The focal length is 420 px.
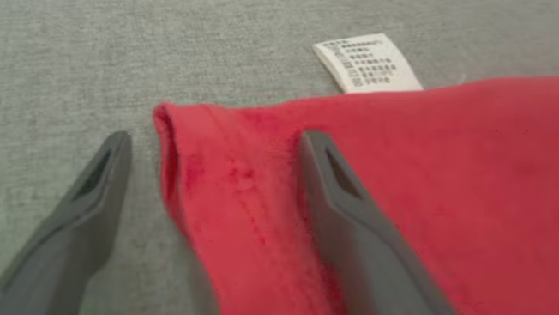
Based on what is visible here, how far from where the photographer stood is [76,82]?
109 millimetres

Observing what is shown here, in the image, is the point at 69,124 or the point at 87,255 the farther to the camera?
the point at 69,124

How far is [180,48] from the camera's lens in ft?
0.409

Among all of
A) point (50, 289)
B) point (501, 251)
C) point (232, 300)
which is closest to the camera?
point (50, 289)

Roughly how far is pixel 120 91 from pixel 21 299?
6.5 centimetres

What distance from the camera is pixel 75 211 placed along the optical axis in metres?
0.075

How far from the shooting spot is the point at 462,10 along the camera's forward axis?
171 millimetres

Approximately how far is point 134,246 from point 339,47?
91 millimetres

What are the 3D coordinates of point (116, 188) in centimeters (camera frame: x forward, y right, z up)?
(8.8, -3.6, -0.7)

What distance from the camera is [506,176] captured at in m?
0.118

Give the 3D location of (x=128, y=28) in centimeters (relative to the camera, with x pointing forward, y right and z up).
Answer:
(12.5, -4.8, 4.1)

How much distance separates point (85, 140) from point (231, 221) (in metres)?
0.043

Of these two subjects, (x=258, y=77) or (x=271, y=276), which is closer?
(x=271, y=276)

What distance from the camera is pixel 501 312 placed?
0.319ft

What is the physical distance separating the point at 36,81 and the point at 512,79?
0.484ft

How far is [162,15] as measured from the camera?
132mm

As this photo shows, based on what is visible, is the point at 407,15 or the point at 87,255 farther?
the point at 407,15

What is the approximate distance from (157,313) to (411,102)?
0.295 feet

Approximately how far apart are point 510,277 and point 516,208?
0.019 metres

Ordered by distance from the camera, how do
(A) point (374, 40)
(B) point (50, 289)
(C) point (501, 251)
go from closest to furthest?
(B) point (50, 289) < (C) point (501, 251) < (A) point (374, 40)

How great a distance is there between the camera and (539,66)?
15.8cm

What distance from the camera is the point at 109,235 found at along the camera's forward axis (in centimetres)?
8.4

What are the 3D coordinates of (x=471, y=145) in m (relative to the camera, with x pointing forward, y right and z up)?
(0.121, 0.051, 0.004)
